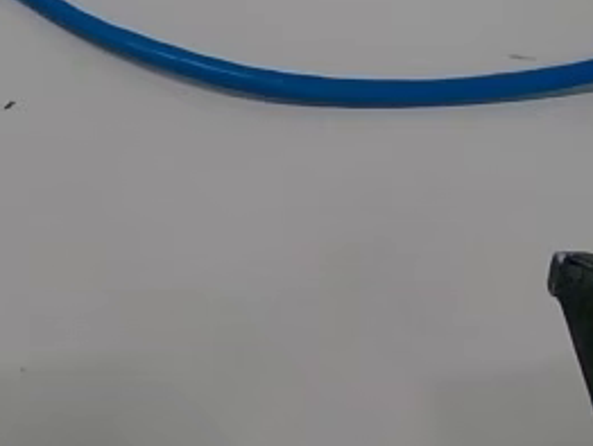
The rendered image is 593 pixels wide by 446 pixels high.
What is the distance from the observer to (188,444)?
0.412 ft

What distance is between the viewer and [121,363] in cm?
13.1

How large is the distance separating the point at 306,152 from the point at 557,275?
71mm

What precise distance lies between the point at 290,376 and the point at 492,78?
81 mm

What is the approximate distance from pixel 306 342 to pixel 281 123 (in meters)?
0.051

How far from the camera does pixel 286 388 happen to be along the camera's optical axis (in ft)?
0.440

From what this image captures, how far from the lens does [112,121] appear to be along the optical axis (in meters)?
0.167

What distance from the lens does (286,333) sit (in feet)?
0.459

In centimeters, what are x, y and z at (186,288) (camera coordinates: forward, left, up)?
(14.3, 1.8, -1.1)

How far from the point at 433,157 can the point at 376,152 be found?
10 millimetres

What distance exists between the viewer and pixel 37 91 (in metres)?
0.169

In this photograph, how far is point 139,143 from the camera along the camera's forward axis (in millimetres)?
165

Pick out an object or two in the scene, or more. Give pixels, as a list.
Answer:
- cable [311,80]

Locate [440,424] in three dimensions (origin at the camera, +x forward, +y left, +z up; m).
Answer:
(0.132, -0.020, -0.029)

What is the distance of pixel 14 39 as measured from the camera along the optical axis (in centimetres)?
17.7
